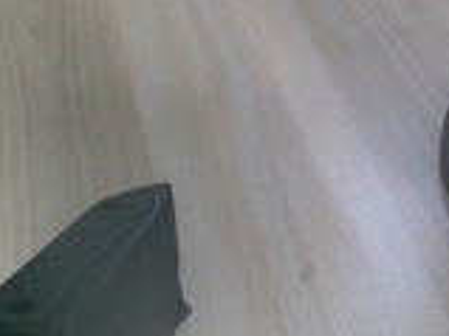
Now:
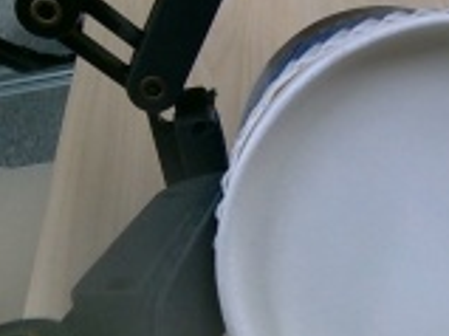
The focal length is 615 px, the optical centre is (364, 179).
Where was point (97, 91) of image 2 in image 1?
out of view
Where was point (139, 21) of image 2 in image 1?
out of view
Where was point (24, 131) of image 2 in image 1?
out of view
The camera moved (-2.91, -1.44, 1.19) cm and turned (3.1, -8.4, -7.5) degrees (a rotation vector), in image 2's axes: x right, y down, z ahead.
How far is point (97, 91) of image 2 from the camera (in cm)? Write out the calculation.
Match in image 1: out of view, so can't triangulate
Depth by eye ≈ 28.7 cm
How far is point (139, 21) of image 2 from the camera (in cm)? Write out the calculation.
Match in image 1: out of view, so can't triangulate
Depth by eye ≈ 32.5 cm
